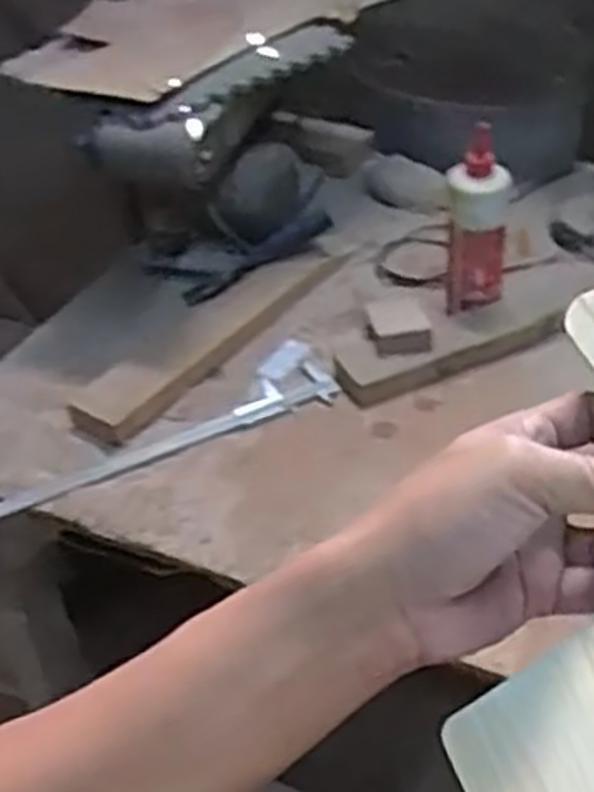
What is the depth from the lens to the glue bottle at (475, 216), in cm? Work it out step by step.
Edge pixels: (479, 121), (479, 304)
Physical size across the line of sight ~ 20.6 cm
Size in pixels = 304 - 121 = 183 px
Focal length ~ 1050 px
Depth = focal length * physical size / size in pixels = 1050 * 20.6 / 183 = 118.2 cm
